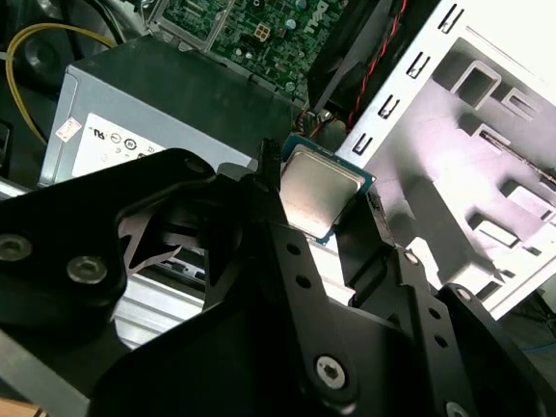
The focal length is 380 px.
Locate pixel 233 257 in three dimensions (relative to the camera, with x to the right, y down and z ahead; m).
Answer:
(-0.011, 0.013, 0.100)

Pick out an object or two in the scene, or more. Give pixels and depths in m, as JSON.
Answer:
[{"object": "chip", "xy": [319, 190], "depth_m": 0.149}]

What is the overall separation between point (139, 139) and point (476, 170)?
12.67 inches

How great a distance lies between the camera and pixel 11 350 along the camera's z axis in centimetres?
6.1

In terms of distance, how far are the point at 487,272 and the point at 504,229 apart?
0.168 meters

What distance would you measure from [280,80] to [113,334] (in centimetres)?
29.7

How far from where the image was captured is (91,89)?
0.199m

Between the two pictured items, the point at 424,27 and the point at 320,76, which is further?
the point at 320,76

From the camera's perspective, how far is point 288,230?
95mm

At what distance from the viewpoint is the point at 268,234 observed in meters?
0.090

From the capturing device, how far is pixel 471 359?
0.323 feet

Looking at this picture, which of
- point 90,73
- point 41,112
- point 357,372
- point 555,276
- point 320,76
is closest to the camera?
point 357,372

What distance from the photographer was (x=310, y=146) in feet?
0.459

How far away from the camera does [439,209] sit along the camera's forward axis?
343 mm

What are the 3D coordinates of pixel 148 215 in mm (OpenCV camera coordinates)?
(-31, 2, 94)

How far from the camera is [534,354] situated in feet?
5.863

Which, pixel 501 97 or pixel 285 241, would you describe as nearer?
pixel 285 241

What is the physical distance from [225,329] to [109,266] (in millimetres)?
24
